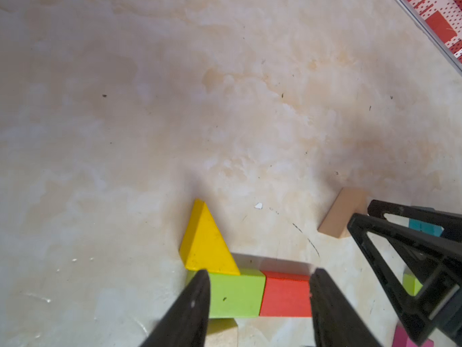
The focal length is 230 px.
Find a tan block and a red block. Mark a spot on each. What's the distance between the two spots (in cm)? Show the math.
Tan block: pixel (353, 199), depth ≈ 24.1 cm
Red block: pixel (286, 295), depth ≈ 19.4 cm
Offset in the image plane ≈ 10.3 cm
Depth offset = 24.1 - 19.4 = 4.7 cm
Distance = √(offset in the image plane² + depth offset²) = √(10.3² + 4.7²) = 11.3 cm
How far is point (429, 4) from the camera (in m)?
0.379
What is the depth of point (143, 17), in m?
0.171
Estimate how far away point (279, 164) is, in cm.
21.8
